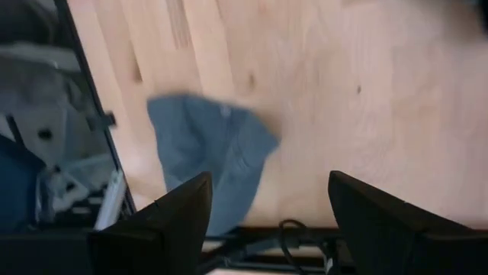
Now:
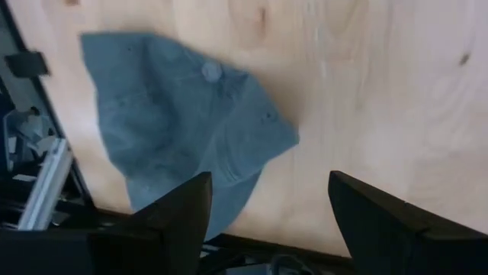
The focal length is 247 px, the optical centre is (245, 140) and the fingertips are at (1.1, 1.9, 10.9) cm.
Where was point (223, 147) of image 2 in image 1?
[237, 153]
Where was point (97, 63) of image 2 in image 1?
[157, 115]
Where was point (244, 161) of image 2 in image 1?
[251, 157]
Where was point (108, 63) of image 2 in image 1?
[164, 114]
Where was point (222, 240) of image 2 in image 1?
[238, 231]
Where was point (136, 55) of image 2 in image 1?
[180, 108]
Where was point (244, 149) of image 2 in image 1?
[250, 150]
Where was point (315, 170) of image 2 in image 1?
[297, 168]
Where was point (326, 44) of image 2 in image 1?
[288, 89]
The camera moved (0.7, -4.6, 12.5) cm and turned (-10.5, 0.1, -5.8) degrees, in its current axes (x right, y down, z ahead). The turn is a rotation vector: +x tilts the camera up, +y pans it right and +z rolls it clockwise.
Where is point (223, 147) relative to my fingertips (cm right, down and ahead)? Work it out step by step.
Same point in image 1: (237, 153)
Lens distortion: small
Without the rotation = (237, 153) rotated by (10.5, -0.1, 5.8) degrees = (238, 107)
Disparity in y = 107 - 147 = -40 px
Pixels from centre = 107 - 140 = -33 px
Depth = (focal length * move down - pixels from centre * move ahead) / disparity = (247 * (-4.6) - (-33) * 12.5) / (-40) = (-1136.2 - (-412.5)) / (-40) = -723.7 / (-40) = 18.1 cm
Right of the camera = (x - centre x) * depth / focal length = (223 - 245) * 18.1 / 247 = -1.6 cm
Down from the camera = (y - centre y) * depth / focal length = (147 - 140) * 18.1 / 247 = 0.5 cm
From the fingertips = (right, down, depth) - fingertips = (-1.6, 0.5, 18.1) - (1.1, 1.9, 10.9) = (-2.7, -1.4, 7.2) cm
Between the fingers? no
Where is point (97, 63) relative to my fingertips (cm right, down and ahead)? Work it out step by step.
Same point in image 1: (157, 115)
Lens distortion: small
Without the rotation = (157, 115) rotated by (10.5, -0.1, 5.8) degrees = (158, 59)
Disparity in x = 158 - 97 = 61 px
Pixels from centre = 158 - 245 = -87 px
Depth = (focal length * move right - pixels from centre * move ahead) / disparity = (247 * 0.7 - (-87) * 12.5) / 61 = (172.9 - (-1087.5)) / 61 = 1260.4 / 61 = 20.7 cm
Right of the camera = (x - centre x) * depth / focal length = (97 - 245) * 20.7 / 247 = -12.4 cm
Down from the camera = (y - centre y) * depth / focal length = (63 - 140) * 20.7 / 247 = -6.5 cm
From the fingertips = (right, down, depth) - fingertips = (-12.4, -6.5, 20.7) - (1.1, 1.9, 10.9) = (-13.5, -8.4, 9.8) cm
Between the fingers? no
